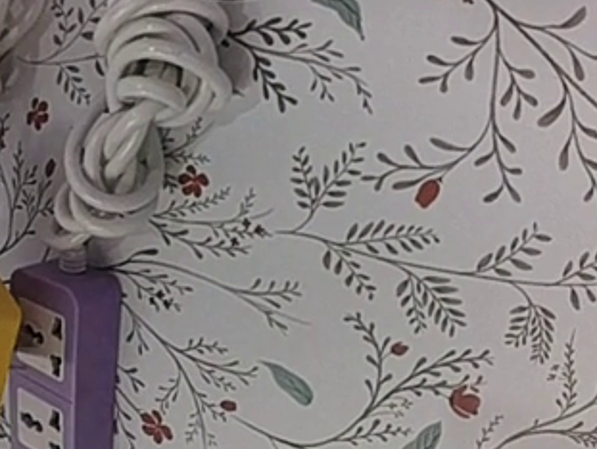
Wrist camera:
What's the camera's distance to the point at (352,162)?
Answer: around 24.6 cm
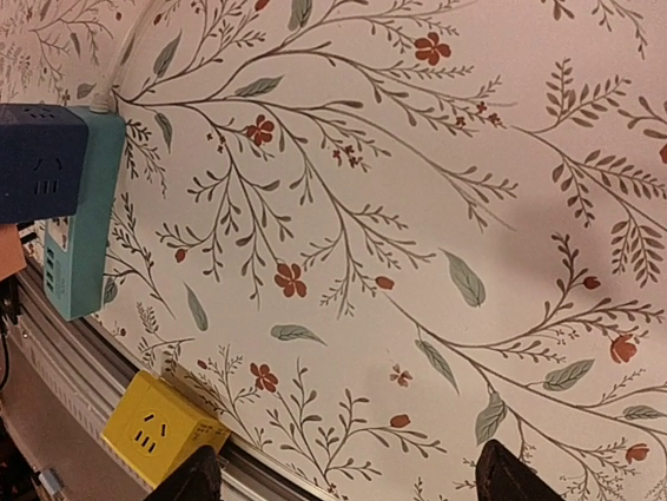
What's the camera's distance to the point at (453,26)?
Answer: around 13.8 cm
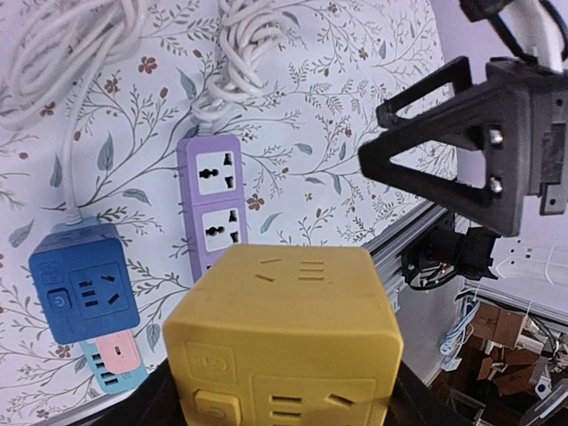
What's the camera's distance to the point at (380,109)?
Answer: around 19.7 cm
